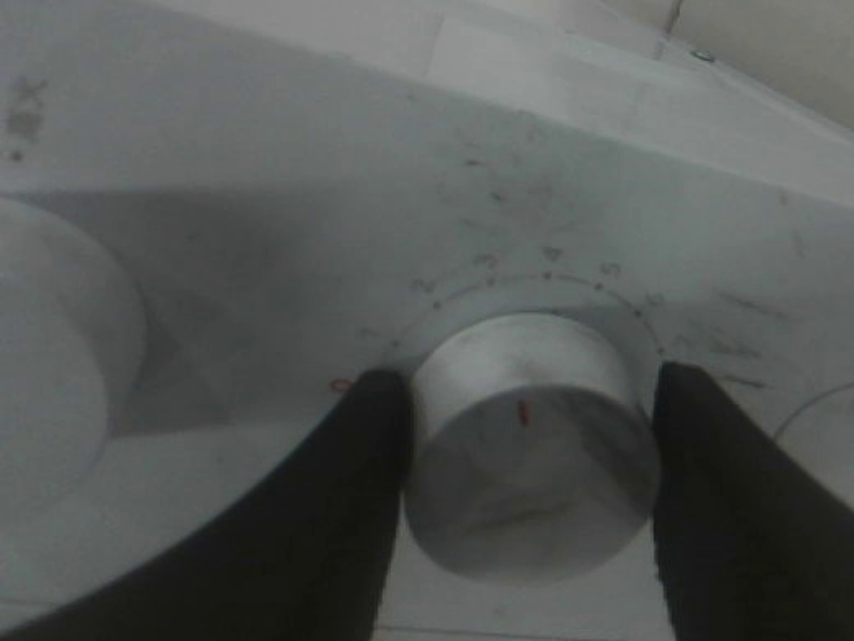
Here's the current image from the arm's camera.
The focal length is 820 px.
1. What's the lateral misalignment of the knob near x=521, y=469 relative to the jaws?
Best guess: 1 mm left.
